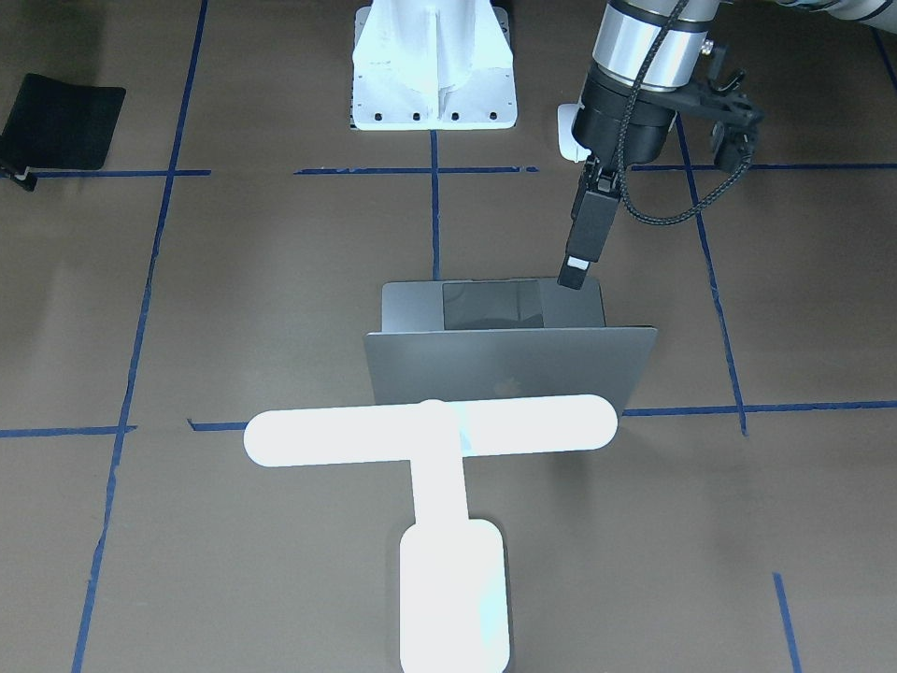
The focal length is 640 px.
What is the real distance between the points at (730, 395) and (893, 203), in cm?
45.0
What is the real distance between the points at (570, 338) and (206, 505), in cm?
48.2
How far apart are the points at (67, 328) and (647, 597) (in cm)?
82.2
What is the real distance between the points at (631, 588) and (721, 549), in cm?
12.5
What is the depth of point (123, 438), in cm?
81.1
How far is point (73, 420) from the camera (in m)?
0.815
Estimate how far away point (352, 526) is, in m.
0.777
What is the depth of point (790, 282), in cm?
94.5
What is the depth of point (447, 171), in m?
0.999
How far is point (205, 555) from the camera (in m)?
0.755
